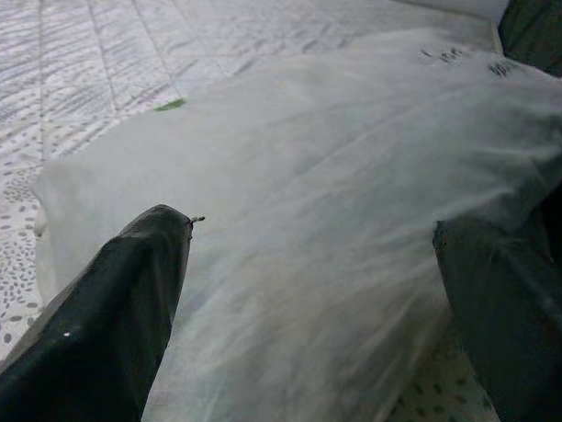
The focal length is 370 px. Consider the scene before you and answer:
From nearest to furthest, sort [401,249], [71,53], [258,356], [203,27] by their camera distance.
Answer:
[258,356] → [401,249] → [71,53] → [203,27]

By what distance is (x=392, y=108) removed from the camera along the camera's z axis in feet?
0.984

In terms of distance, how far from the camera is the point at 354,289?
20.8cm

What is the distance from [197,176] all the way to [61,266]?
143mm

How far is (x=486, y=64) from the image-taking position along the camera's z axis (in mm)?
391

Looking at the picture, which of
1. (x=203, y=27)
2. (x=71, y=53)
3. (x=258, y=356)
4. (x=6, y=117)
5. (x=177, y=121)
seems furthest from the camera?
(x=203, y=27)

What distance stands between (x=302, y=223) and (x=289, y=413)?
100mm

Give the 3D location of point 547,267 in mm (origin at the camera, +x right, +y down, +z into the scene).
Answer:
(49, 10, 68)

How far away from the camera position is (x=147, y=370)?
74 millimetres

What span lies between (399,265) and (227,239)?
103mm

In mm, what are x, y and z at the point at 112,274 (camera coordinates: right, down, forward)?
(-29, 11, 65)

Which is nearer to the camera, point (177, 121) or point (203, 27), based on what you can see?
point (177, 121)

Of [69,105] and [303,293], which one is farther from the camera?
[69,105]

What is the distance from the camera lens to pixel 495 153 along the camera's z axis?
0.311 metres

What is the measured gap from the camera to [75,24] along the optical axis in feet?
2.474

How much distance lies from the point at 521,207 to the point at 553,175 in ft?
0.284

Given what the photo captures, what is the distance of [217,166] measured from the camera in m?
0.253

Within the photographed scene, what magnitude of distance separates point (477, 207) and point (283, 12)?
0.866m

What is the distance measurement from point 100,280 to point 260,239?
0.152 m

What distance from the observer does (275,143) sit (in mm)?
263

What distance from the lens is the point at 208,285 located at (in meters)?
0.199

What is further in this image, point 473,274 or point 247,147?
point 247,147

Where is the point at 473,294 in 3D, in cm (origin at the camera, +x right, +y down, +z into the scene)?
(4.3, 1.9, 8.3)
